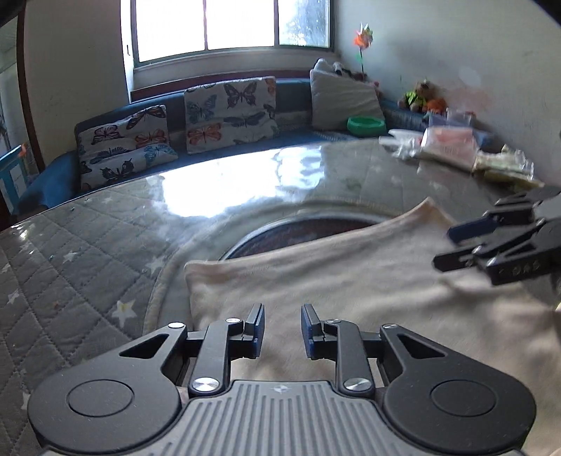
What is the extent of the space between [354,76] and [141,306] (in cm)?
232.8

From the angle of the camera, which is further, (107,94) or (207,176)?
(107,94)

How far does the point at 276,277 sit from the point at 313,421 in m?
0.163

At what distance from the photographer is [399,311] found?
0.184 meters

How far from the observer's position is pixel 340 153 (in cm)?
44.6

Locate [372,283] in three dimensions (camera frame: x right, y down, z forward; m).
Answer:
(0.076, 0.030, 0.209)

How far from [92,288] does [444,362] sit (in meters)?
0.274

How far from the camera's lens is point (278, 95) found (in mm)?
1610

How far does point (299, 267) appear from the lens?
0.731ft

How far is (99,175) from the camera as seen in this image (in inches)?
44.82

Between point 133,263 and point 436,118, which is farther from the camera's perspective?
point 436,118

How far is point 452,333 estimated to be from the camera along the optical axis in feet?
0.537

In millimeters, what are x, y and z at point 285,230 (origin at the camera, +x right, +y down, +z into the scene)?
(3, -17, 270)

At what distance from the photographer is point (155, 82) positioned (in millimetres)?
1753

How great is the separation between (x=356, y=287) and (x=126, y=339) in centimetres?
18.7

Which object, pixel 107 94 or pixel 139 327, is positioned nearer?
pixel 139 327

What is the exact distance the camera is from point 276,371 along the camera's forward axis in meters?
0.151

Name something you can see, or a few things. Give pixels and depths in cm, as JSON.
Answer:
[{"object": "cream garment", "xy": [351, 281], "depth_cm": 21.1}, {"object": "quilted grey table", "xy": [88, 246], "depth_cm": 25.5}, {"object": "green bowl", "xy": [366, 125], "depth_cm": 147.1}, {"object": "dark hotplate", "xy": [302, 235], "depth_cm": 26.5}]
